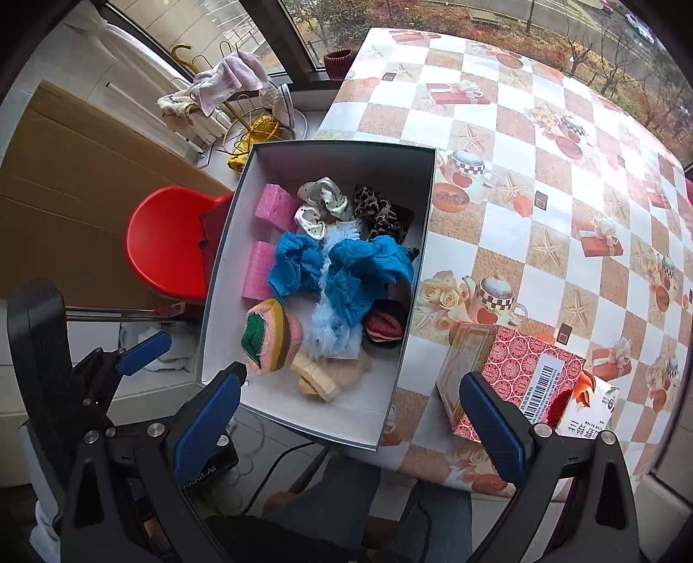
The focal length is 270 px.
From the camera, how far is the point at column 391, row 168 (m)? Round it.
0.27 m

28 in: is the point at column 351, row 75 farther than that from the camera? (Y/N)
N

